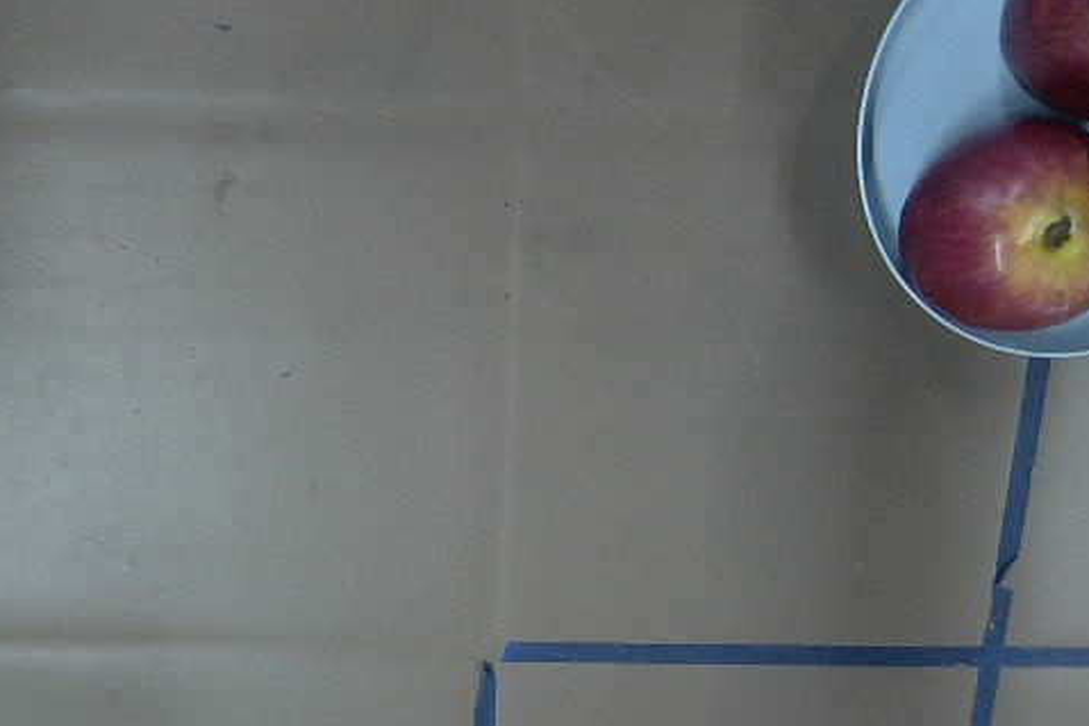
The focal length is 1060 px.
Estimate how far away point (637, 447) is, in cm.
46.6
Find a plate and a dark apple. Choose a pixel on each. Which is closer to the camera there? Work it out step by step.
Plate: pixel (937, 87), depth ≈ 42.2 cm
Dark apple: pixel (1019, 240), depth ≈ 37.7 cm
Compare the depths: 37.7 < 42.2
Answer: dark apple
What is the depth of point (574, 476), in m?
0.47
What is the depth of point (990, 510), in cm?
47.7
